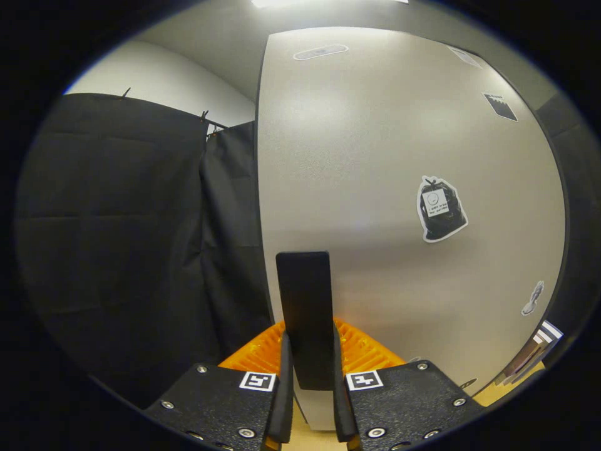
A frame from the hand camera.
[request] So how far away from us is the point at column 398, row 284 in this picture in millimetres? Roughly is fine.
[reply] around 125 millimeters
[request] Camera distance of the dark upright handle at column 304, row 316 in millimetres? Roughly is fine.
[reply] around 111 millimeters
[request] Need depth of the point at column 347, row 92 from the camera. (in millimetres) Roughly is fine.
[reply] around 130 millimeters
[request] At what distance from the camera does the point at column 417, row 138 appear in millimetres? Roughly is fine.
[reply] around 122 millimeters
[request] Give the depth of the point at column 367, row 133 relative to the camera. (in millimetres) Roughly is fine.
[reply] around 129 millimeters
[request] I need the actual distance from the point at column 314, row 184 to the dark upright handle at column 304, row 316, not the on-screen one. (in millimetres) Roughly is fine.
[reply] around 98 millimeters
